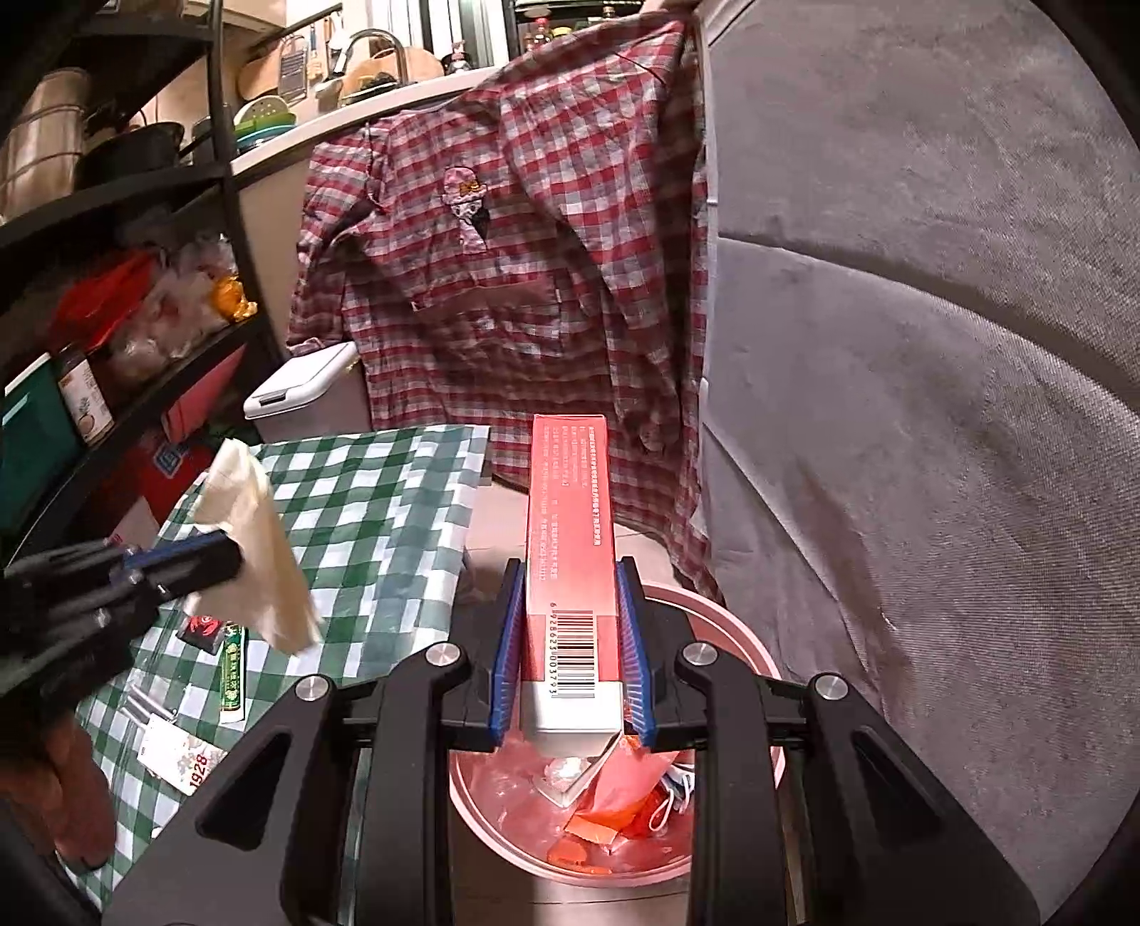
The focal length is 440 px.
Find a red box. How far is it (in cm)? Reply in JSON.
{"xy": [571, 667], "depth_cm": 9.8}
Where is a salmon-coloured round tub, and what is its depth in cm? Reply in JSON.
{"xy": [714, 625], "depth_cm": 32.4}
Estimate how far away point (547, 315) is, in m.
0.61
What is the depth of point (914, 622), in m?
0.14
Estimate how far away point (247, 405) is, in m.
0.64
